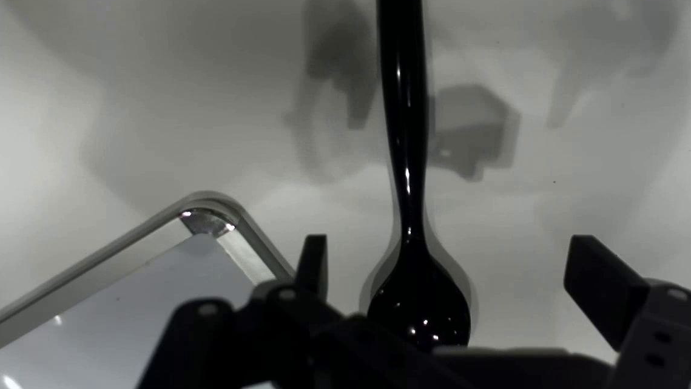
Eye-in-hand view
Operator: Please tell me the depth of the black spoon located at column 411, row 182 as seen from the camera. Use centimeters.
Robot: About 22.5 centimeters.
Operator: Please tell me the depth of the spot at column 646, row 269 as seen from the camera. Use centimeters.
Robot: About 25.6 centimeters.
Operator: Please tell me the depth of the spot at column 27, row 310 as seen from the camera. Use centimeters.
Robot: About 25.1 centimeters.
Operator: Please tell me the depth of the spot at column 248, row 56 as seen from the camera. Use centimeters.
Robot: About 20.7 centimeters.
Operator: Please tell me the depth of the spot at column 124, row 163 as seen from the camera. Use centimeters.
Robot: About 22.8 centimeters.
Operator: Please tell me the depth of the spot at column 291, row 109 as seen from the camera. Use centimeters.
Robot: About 21.6 centimeters.
